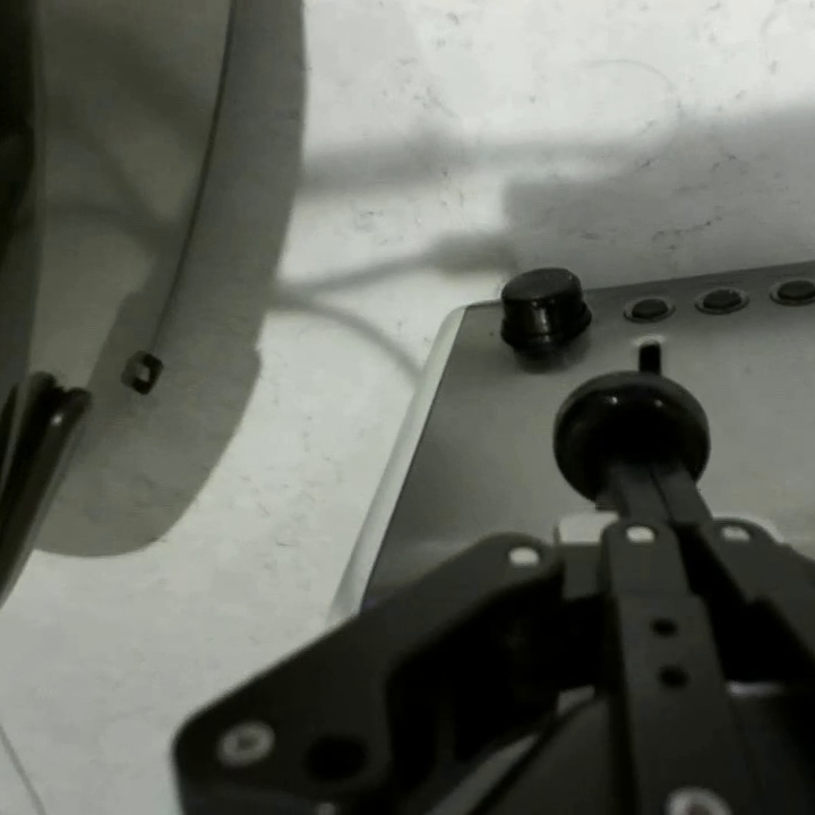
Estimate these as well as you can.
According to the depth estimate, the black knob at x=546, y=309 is 25.5 cm from the camera.
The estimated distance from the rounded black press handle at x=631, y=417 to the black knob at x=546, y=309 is 9.8 cm.
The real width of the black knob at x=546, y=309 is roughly 2.7 cm.
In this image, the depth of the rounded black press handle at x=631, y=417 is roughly 16.3 cm.
